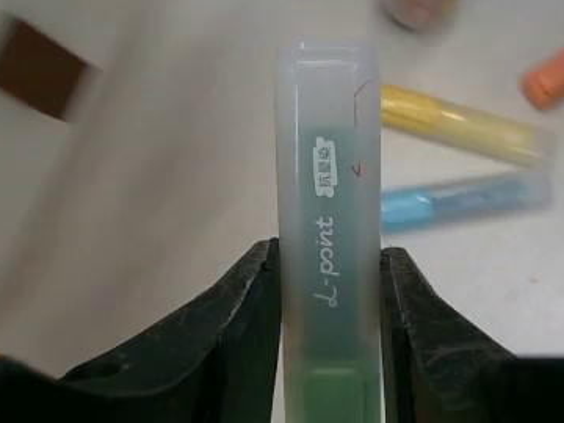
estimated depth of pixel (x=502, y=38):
14.8 inches
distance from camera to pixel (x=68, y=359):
15.0 inches
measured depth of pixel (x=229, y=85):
15.5 inches
